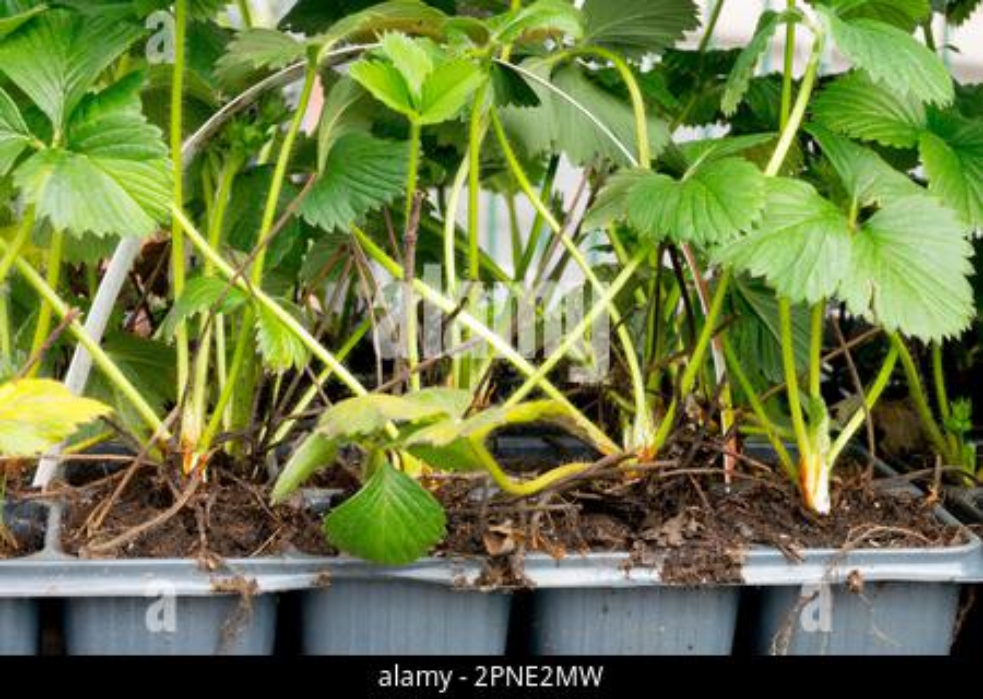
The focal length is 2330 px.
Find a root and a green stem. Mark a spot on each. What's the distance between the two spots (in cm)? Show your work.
Root: at (151, 523), depth: about 53.7 cm
Green stem: at (267, 221), depth: about 55.7 cm
Offset in the image plane: about 7.5 cm
Depth offset = 55.7 - 53.7 = 2.0 cm
Distance = sqrt(offset in the image plane^2 + depth offset^2) = sqrt(7.5^2 + 2.0^2) = 7.8 cm
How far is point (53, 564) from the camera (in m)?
0.523
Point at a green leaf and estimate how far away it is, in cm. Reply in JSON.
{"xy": [575, 123], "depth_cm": 59.3}
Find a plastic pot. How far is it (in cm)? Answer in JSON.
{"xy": [403, 619], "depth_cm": 53.8}
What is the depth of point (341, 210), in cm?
55.8
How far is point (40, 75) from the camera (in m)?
0.540
